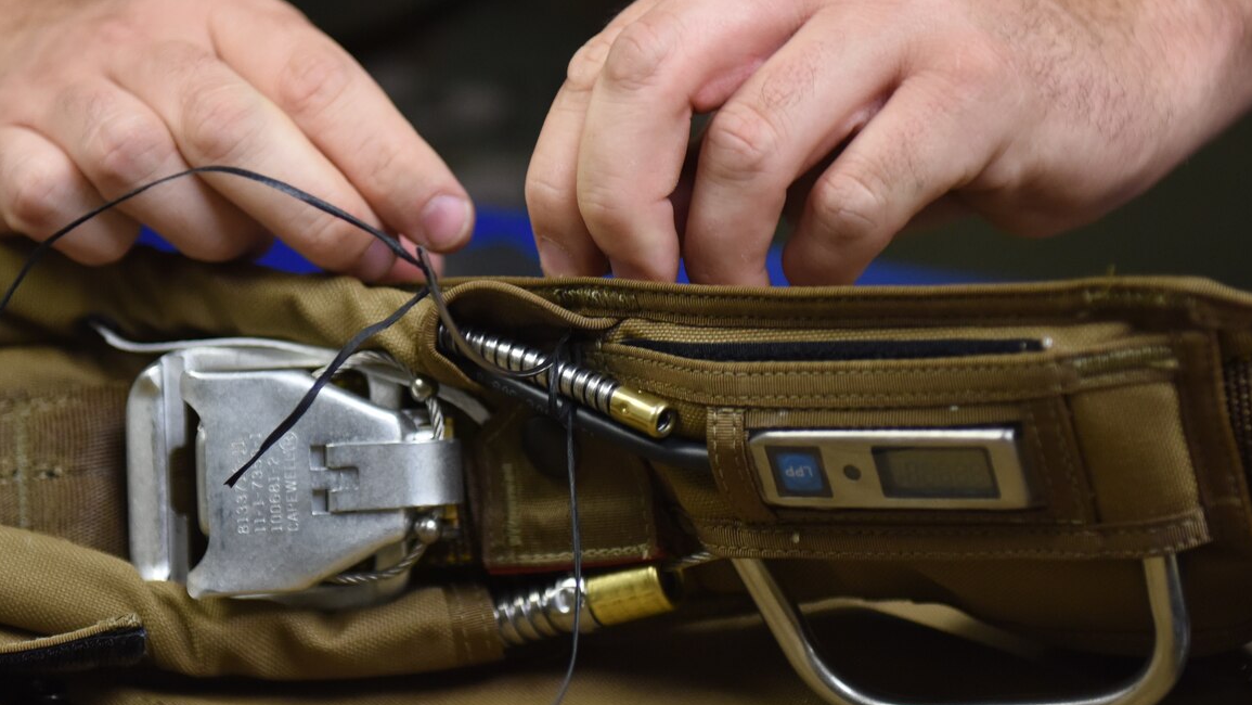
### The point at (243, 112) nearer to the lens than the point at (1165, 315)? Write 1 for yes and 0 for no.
0

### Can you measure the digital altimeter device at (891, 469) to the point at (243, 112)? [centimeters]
~20.7 cm.

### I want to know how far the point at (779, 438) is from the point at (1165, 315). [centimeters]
~9.1 cm.

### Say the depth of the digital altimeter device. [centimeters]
~46.4 cm.

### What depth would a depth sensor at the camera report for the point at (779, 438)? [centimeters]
~46.8 cm.

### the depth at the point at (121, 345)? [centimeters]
~56.7 cm.

